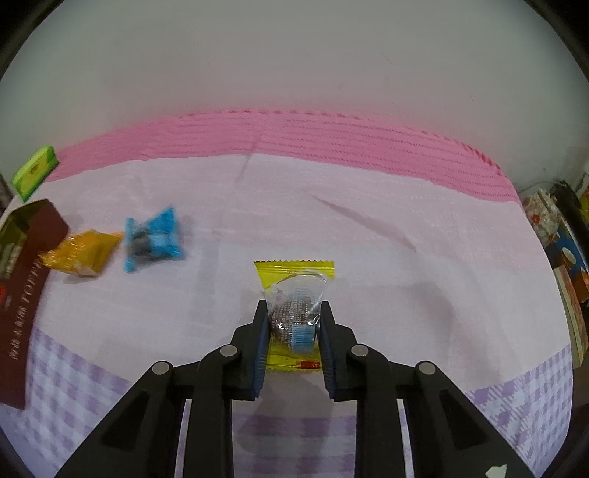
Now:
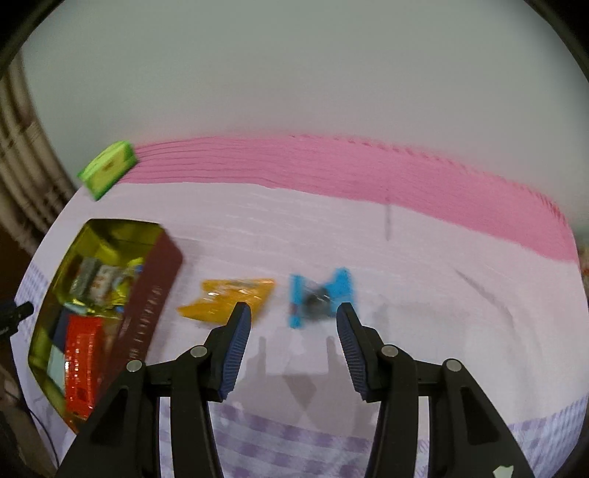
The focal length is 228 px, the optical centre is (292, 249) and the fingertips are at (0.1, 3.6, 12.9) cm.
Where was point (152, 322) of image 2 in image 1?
[39, 284]
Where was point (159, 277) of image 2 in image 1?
[43, 244]
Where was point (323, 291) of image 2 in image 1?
[145, 228]
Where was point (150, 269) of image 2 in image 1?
[35, 234]
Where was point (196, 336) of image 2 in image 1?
[63, 291]
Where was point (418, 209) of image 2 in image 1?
[284, 154]
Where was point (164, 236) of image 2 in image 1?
[50, 208]
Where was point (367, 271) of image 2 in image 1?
[207, 211]
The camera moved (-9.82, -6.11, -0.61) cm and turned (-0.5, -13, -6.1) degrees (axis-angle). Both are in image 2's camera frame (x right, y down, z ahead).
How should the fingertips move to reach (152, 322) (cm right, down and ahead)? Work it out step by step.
Same point in image 1: (39, 284)
Lens distortion: too large to triangulate
Depth ≈ 17.8 cm
Right of the camera ≈ -13.2 cm
Down from the camera ≈ 6.9 cm
Offset = (right, down, depth) − fingertips = (-13.2, 6.9, 17.8) − (0.1, 3.6, 12.9) = (-13.3, 3.3, 4.9) cm
Between the fingers? no
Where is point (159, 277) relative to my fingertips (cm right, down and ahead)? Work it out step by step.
Same point in image 1: (43, 244)
Lens distortion: too large to triangulate
Depth ≈ 18.8 cm
Right of the camera ≈ -12.6 cm
Down from the camera ≈ 2.7 cm
Offset = (right, down, depth) − fingertips = (-12.6, 2.7, 18.8) − (0.1, 3.6, 12.9) = (-12.7, -0.9, 5.9) cm
Between the fingers? no
